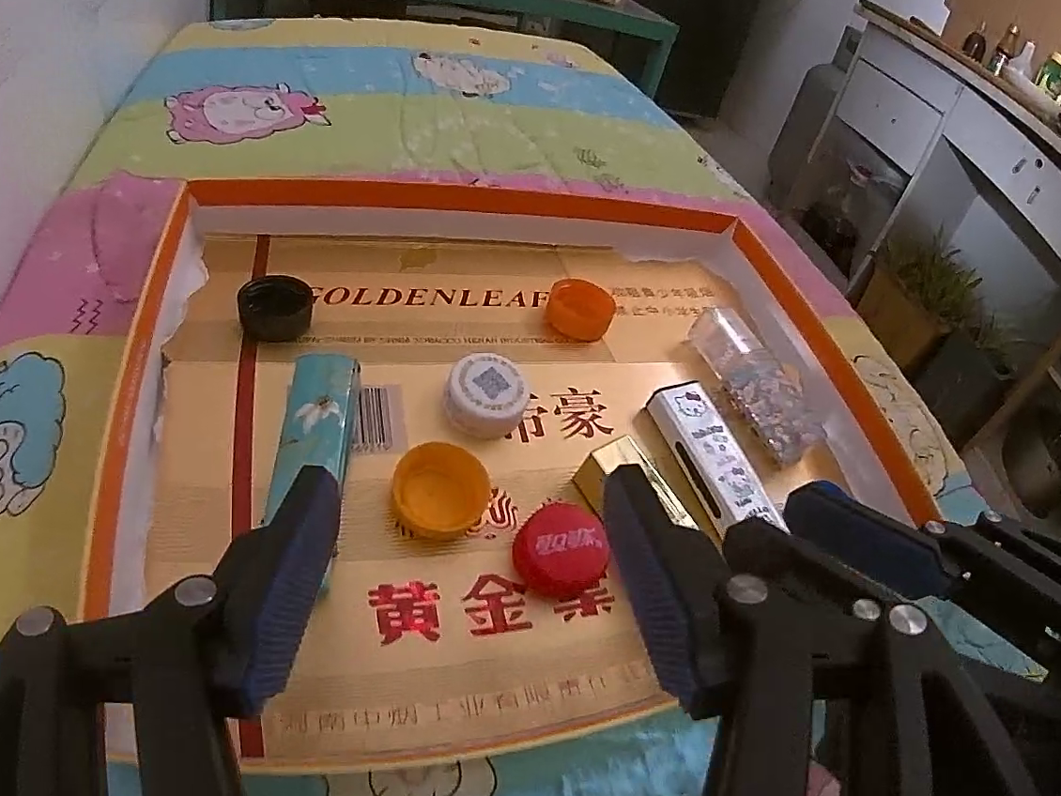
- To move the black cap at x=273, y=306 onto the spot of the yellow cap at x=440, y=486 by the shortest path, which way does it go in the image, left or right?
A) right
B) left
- A
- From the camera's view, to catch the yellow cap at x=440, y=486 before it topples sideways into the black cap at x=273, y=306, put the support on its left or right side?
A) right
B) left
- B
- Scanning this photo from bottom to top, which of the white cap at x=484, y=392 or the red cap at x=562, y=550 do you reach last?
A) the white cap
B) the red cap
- A
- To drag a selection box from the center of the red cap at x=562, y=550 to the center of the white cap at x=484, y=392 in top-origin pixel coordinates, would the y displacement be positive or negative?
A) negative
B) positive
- A
